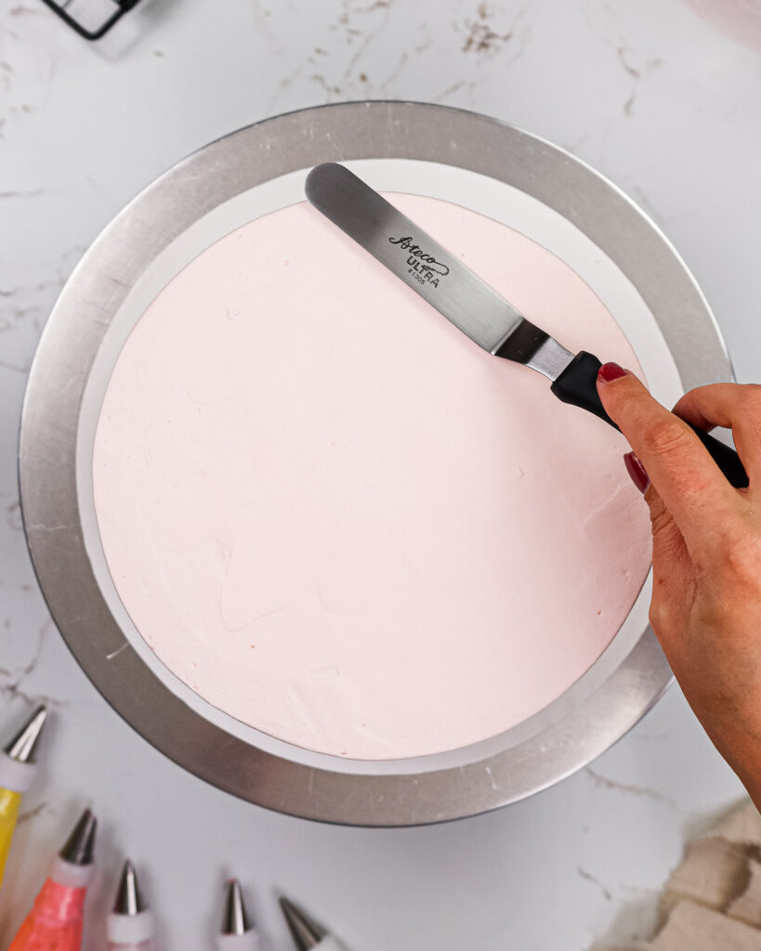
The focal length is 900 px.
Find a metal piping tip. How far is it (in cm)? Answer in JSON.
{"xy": [81, 840], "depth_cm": 39.6}
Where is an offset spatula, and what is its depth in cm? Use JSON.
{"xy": [469, 294], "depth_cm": 35.5}
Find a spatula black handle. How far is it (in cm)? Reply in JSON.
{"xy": [589, 399], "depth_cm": 34.1}
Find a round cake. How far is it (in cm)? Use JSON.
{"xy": [363, 491], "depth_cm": 36.1}
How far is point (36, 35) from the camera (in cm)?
42.0
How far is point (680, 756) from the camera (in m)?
0.411
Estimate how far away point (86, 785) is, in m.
0.411
